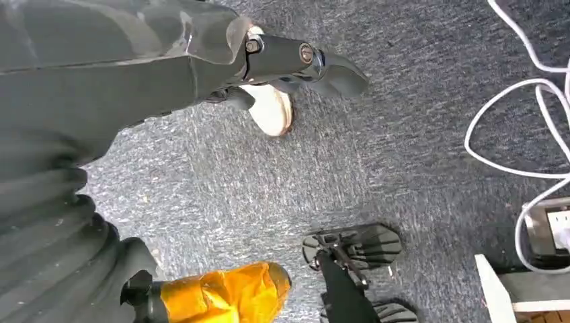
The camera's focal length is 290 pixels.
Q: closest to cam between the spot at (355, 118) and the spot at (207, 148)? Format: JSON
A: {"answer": "spot at (355, 118)"}
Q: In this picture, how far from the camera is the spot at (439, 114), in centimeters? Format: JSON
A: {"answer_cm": 57.8}
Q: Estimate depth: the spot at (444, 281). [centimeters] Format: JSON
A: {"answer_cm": 61.9}
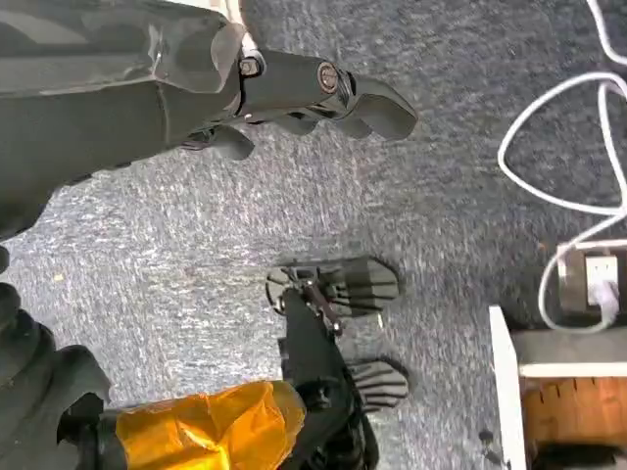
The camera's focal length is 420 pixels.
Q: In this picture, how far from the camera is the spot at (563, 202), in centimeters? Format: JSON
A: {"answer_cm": 58.5}
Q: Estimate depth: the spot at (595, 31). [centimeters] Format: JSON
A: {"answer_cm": 53.3}
